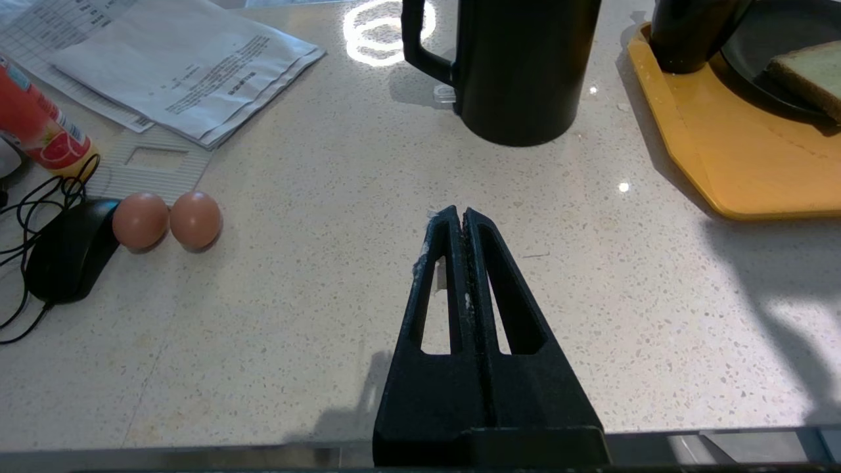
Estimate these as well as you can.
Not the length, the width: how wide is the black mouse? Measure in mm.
67 mm
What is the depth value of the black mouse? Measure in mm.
396 mm
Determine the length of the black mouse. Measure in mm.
106 mm
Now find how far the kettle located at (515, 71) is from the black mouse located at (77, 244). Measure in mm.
436 mm
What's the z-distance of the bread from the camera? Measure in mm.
439 mm
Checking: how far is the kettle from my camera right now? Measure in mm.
383 mm
